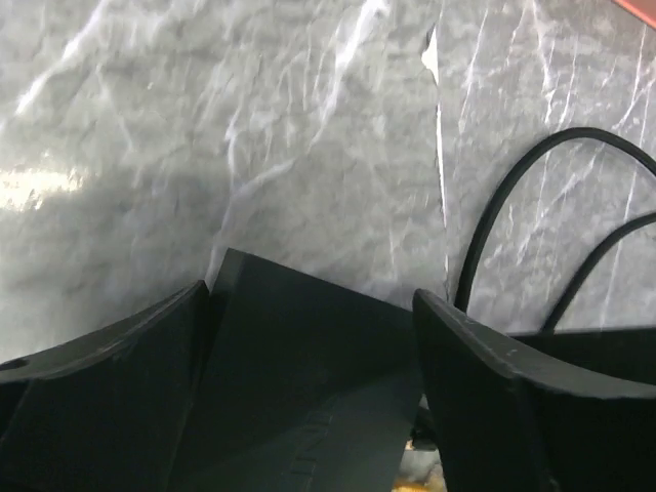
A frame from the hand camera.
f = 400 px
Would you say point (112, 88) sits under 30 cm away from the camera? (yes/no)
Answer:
yes
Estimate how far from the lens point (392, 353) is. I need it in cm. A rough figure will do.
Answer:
17
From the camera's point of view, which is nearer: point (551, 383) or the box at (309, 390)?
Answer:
point (551, 383)
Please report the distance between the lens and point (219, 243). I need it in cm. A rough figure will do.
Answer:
16
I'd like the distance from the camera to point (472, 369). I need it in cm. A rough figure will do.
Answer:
9
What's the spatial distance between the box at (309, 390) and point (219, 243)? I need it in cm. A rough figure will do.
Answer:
7
